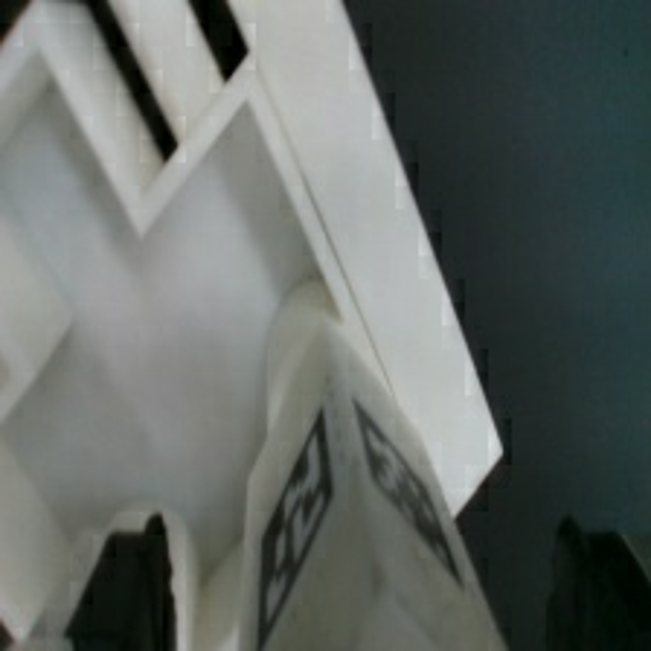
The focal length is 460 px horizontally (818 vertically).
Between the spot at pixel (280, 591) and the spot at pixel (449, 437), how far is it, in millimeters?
70 millimetres
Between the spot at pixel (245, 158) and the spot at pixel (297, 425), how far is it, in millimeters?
55 millimetres
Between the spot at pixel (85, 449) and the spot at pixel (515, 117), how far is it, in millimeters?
146 millimetres
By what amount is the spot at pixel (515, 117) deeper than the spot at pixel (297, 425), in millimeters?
46 millimetres
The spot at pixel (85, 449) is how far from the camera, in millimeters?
142 millimetres
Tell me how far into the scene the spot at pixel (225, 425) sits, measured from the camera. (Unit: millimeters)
147 millimetres
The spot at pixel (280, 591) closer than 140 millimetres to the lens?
yes
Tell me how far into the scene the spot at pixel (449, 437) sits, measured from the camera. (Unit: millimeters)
132 millimetres
